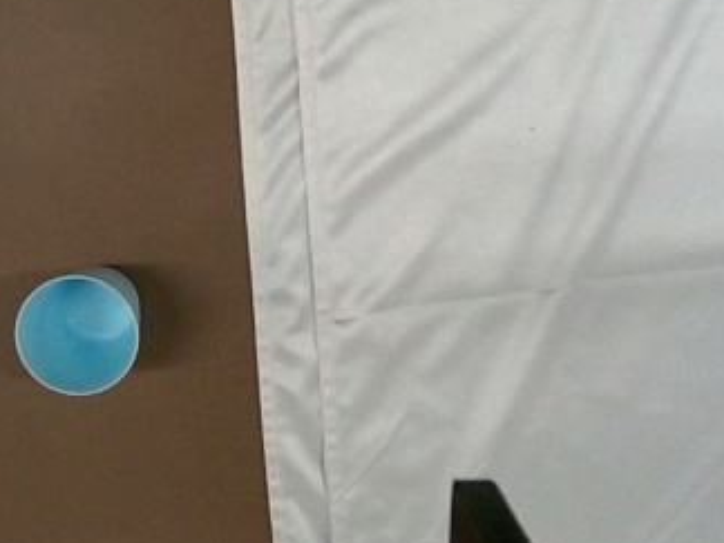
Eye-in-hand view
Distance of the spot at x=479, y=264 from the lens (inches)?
24.7 inches
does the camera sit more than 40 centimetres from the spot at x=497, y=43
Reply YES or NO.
YES
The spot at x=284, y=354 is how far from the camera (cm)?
62.4 centimetres
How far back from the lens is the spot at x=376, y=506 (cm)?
65.3 centimetres
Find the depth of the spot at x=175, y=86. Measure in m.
0.579 metres
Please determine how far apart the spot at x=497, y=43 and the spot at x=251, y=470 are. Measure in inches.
13.7 inches
